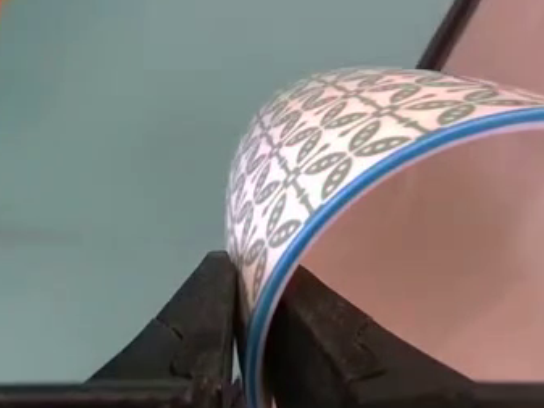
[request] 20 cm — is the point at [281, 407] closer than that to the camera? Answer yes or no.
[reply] yes
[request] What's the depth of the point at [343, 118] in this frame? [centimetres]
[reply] approx. 10.1 cm
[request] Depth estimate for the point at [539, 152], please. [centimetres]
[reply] approx. 12.4 cm
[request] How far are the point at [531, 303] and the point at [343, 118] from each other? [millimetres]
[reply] approx. 72 mm
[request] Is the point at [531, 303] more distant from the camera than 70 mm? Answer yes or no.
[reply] yes
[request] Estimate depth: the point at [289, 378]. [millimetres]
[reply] approx. 80 mm
